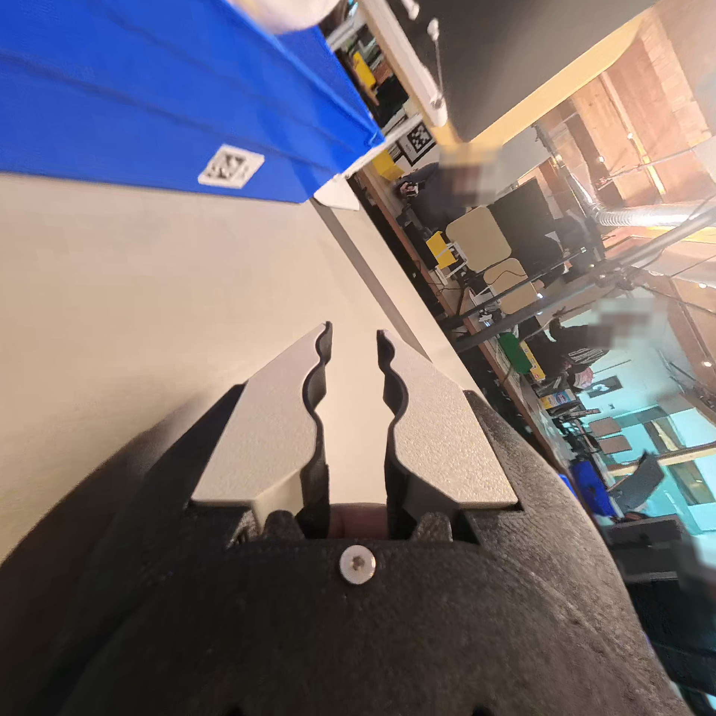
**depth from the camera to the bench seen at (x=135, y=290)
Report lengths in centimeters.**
14.1 cm

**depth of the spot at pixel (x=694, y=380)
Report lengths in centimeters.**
490.9 cm

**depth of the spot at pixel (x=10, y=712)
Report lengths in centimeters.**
7.1 cm

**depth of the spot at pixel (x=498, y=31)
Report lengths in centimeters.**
34.5 cm

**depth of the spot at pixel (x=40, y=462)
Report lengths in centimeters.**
9.3 cm

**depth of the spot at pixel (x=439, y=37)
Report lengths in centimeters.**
35.5 cm

